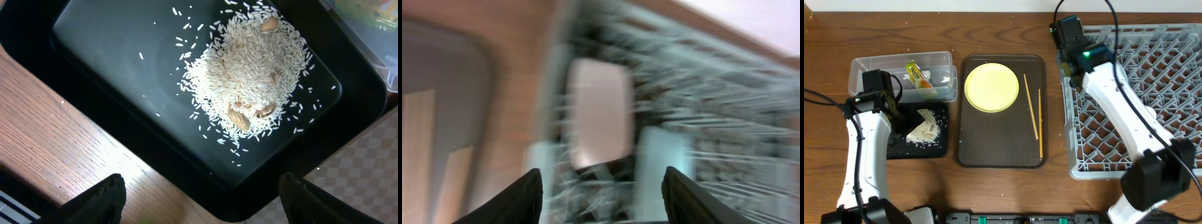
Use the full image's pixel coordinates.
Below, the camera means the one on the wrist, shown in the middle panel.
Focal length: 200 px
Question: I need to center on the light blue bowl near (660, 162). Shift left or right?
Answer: Right

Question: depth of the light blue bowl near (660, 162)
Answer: Approx. 22.4 centimeters

